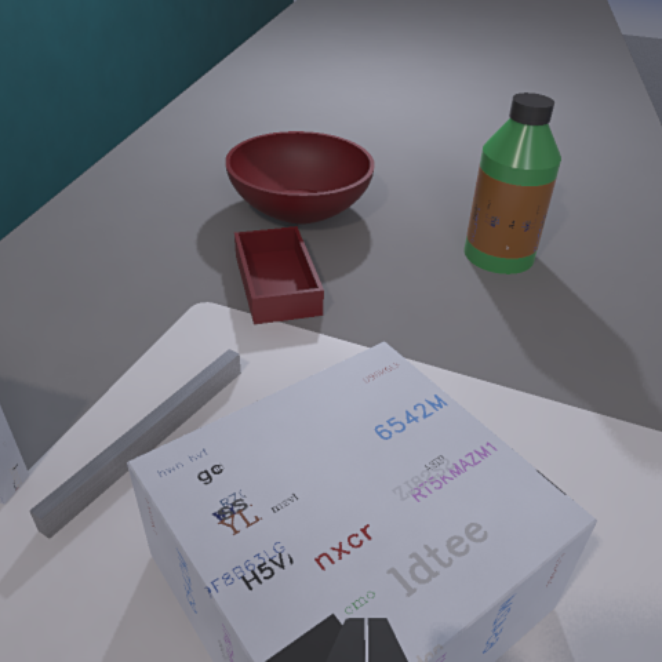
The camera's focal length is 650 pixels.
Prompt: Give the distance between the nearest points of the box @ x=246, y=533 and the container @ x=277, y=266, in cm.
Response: 11.5 cm

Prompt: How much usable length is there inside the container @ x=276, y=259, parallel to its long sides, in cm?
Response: 8.3 cm

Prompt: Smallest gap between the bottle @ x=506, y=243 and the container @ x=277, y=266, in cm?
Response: 13.6 cm

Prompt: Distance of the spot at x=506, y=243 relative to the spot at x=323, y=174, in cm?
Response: 19.6 cm

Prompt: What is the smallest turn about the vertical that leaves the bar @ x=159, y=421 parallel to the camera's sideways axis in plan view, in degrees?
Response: 56°

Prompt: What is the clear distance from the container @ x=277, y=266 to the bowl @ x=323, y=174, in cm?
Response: 1.2 cm

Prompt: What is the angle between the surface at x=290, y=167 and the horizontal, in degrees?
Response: 46°

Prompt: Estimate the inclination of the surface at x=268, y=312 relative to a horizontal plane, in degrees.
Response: 90°

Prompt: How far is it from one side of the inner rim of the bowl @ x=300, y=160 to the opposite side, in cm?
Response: 12.0 cm

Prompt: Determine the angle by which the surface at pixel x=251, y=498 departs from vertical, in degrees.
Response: 90°

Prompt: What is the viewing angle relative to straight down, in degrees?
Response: 51°

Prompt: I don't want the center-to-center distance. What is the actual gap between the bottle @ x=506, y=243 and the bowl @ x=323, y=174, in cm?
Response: 8.8 cm

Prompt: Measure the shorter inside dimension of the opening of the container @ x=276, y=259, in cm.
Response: 4.4 cm

